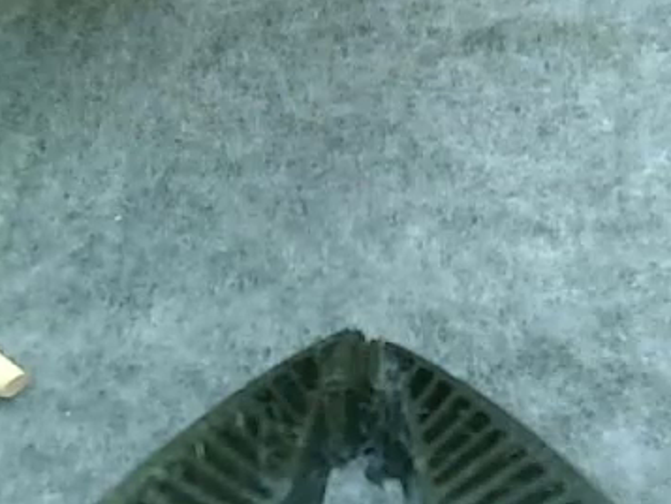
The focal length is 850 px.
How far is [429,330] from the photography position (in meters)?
0.151

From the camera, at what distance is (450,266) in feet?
0.504

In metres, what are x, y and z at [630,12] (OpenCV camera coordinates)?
(0.057, -0.047, 0.158)

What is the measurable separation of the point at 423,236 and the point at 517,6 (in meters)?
0.051

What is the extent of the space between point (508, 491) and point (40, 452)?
0.098 metres

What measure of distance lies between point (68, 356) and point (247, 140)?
0.052m

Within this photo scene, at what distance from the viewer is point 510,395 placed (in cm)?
14.6

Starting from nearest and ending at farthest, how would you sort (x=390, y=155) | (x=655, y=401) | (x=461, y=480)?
(x=461, y=480)
(x=655, y=401)
(x=390, y=155)

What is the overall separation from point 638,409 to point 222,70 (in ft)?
0.338

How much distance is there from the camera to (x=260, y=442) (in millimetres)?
105

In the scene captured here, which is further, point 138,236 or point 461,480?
point 138,236

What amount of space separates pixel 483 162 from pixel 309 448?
2.85 inches

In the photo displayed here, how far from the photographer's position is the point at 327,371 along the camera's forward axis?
0.120m

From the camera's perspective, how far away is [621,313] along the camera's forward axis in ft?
0.475

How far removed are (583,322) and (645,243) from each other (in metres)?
0.018

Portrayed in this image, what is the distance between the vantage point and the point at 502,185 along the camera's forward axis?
15.5 centimetres

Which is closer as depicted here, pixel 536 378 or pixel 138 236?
pixel 536 378

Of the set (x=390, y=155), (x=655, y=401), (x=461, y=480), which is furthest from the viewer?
(x=390, y=155)

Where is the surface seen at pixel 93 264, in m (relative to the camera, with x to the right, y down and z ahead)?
(-0.046, 0.002, 0.169)

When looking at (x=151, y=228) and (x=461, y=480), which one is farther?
(x=151, y=228)

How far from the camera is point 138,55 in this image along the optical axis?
18.0 cm

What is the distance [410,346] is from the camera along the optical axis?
0.152 meters

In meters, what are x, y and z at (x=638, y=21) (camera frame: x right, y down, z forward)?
(0.058, -0.045, 0.157)
